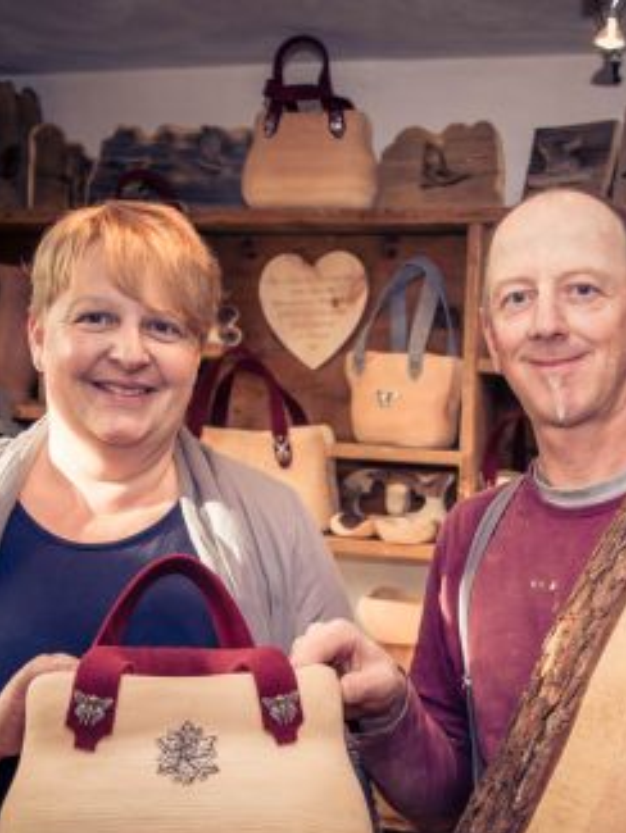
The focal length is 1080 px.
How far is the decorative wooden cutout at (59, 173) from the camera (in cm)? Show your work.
Opposite edges: (56, 124), (56, 213)
Physical span: about 31.8 cm
Span in the image = 213 - 124 = 89 px
Depth = focal length * physical span / span in the image = 1080 * 31.8 / 89 = 385.9 cm
